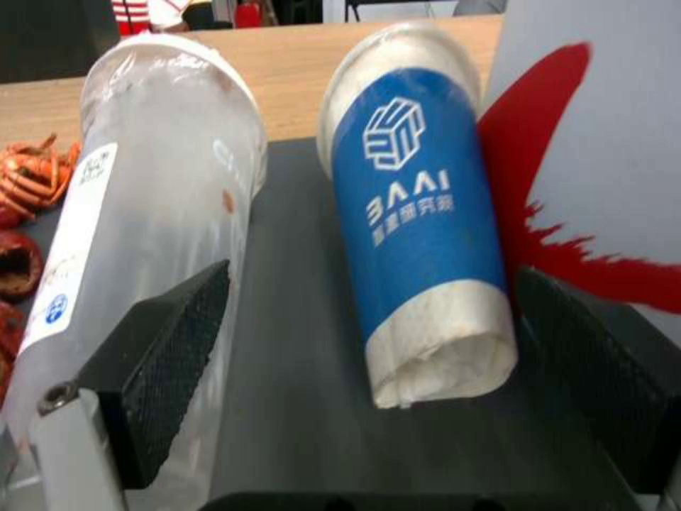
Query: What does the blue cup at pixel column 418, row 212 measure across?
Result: 2.5 in.
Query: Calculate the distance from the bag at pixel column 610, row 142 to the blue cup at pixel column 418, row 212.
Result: 2.4 in.
